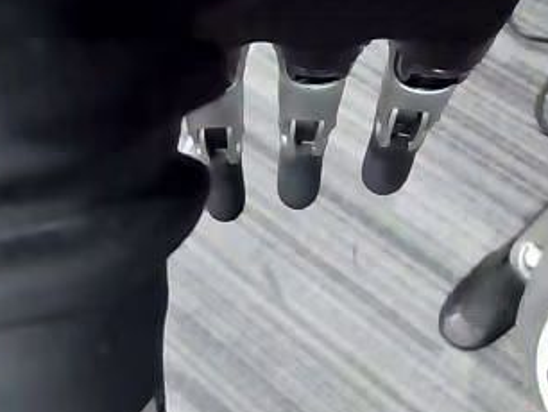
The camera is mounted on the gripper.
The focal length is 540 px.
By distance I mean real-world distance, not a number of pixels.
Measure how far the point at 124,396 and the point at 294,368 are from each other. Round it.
Around 55 cm
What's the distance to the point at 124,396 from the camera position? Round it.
Around 6 cm
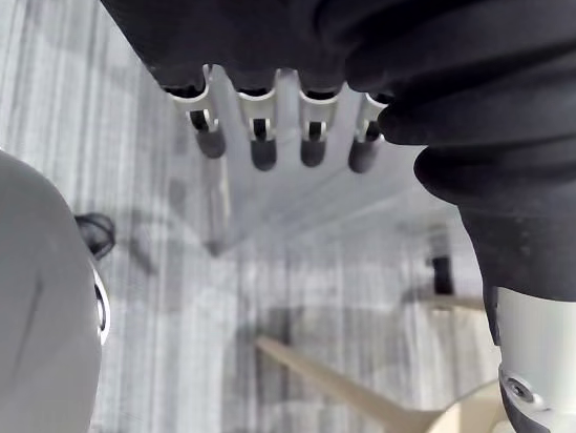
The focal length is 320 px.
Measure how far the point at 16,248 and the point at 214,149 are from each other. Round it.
Around 9 cm
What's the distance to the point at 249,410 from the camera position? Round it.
Around 53 cm
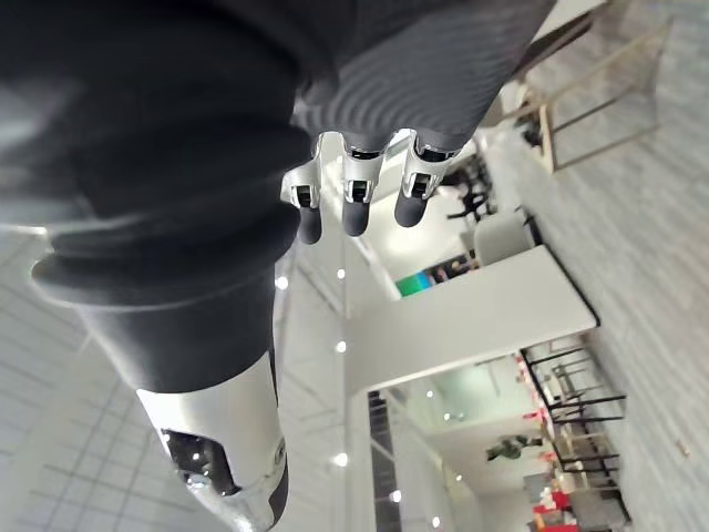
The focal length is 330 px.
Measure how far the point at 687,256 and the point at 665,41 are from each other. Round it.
Around 85 cm
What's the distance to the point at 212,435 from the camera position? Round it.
Around 7 cm
